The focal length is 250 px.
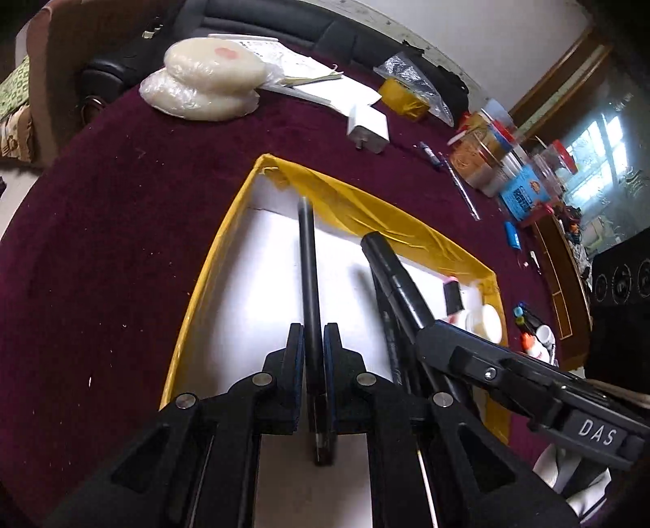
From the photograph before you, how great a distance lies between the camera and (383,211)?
16.0 cm

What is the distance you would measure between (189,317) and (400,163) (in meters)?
0.30

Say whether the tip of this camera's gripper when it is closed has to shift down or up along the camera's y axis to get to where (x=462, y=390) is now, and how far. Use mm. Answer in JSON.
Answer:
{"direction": "down", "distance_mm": 23}

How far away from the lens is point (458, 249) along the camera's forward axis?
0.593 feet

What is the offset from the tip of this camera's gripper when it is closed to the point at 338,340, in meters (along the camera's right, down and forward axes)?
(0.011, -0.003, -0.026)

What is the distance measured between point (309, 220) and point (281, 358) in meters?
0.09

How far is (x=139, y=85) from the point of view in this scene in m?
0.17

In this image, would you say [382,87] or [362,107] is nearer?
[362,107]

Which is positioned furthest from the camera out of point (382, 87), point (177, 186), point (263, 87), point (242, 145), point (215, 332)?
point (382, 87)

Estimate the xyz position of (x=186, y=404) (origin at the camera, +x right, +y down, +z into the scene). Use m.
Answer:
(-0.039, 0.043, 0.062)

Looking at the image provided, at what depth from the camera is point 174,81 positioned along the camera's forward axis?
0.15 m

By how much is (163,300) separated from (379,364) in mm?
133

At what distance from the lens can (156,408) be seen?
88mm

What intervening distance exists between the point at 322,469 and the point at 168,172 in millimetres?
210

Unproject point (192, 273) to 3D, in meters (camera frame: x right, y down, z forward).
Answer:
(-0.066, 0.003, 0.126)

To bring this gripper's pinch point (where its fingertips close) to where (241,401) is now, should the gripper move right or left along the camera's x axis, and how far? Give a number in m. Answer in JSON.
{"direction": "left", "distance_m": 0.022}

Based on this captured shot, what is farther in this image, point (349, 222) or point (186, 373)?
point (349, 222)

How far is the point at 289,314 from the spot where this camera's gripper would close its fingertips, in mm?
18

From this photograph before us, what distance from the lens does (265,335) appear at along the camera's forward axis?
128 millimetres

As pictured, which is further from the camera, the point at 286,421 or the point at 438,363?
the point at 438,363

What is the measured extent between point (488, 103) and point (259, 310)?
24.67 inches

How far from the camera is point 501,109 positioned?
0.35 meters

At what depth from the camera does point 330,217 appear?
16.6cm

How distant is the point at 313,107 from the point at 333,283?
23.3 cm

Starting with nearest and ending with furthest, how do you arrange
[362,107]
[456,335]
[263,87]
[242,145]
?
[456,335] → [242,145] → [263,87] → [362,107]

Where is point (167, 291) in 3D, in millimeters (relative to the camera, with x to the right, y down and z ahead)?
(-76, 13, 116)

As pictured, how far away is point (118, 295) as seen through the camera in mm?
101
